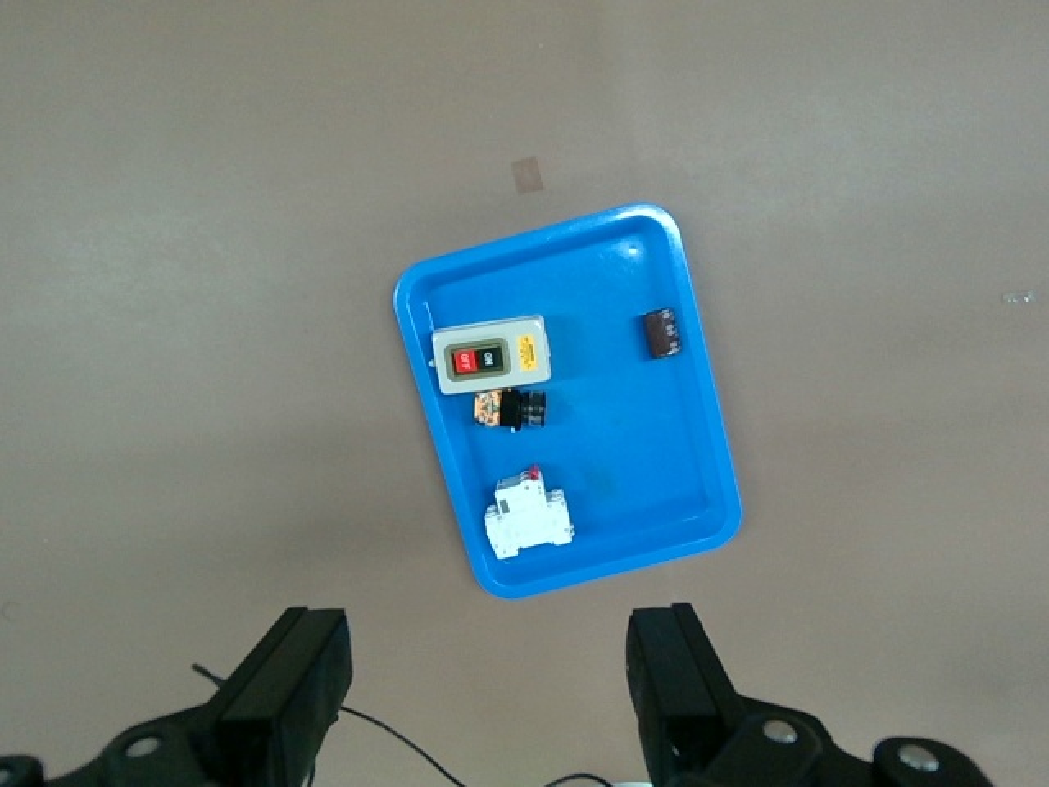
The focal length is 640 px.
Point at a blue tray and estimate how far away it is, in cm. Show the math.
Pixel: (631, 441)
Edge pixels: (527, 233), (614, 572)
Apparent size = sqrt((614 - 527)**2 + (572 - 233)**2) = 350 px
True size ~ 33.1 cm
Distance = focal length * true size / apparent size = 640 * 33.1 / 350 = 60.5 cm
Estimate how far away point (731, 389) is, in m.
0.615
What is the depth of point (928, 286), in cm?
59.6
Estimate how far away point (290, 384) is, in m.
0.617
